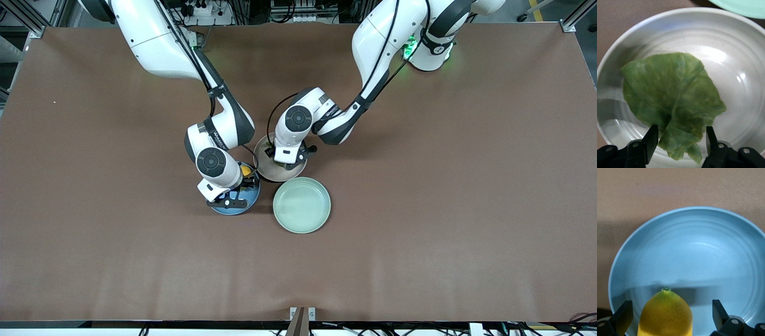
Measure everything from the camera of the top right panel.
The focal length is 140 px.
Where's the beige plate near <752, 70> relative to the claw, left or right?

right

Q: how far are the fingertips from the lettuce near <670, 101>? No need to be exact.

0.06 meters

